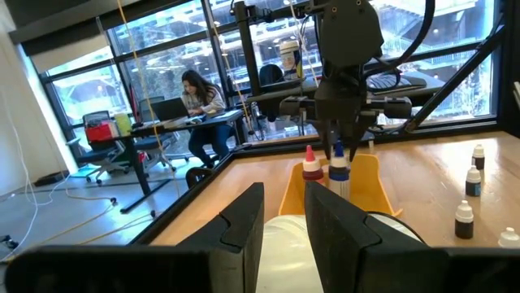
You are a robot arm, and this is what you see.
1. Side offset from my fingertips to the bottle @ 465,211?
26.9 centimetres right
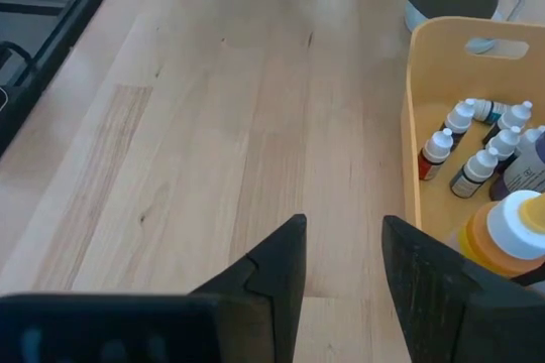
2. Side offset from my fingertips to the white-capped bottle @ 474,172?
9.7 centimetres right
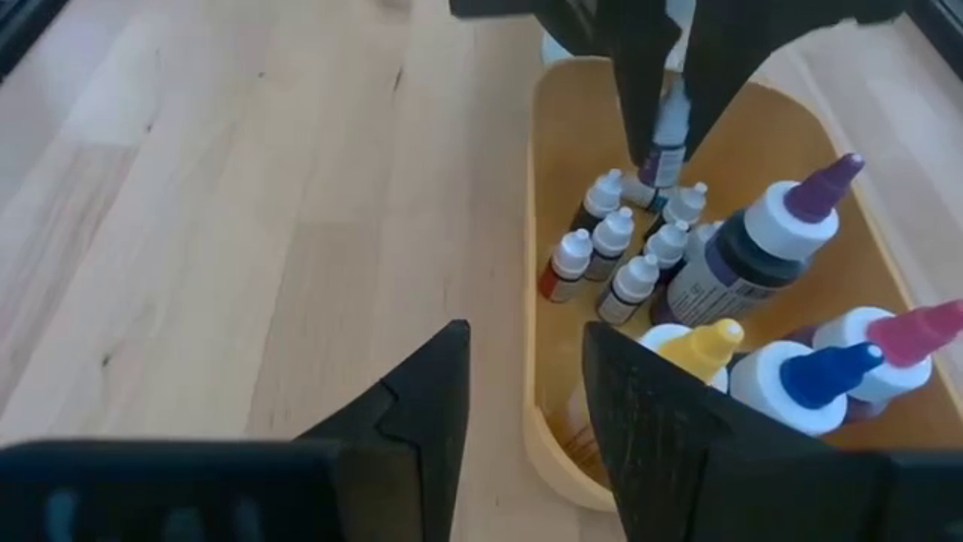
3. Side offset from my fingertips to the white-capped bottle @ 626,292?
5.5 centimetres right
